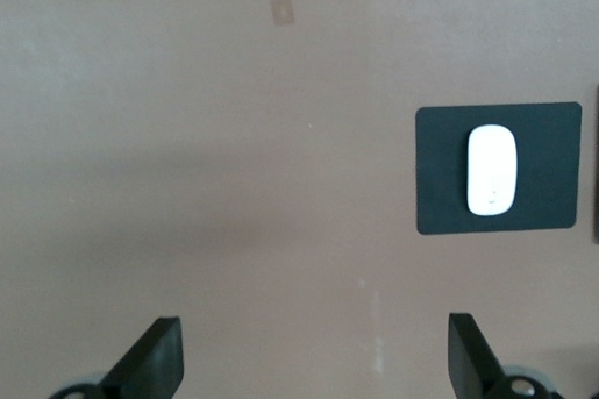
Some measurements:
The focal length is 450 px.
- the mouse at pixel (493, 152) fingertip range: 0.440 m
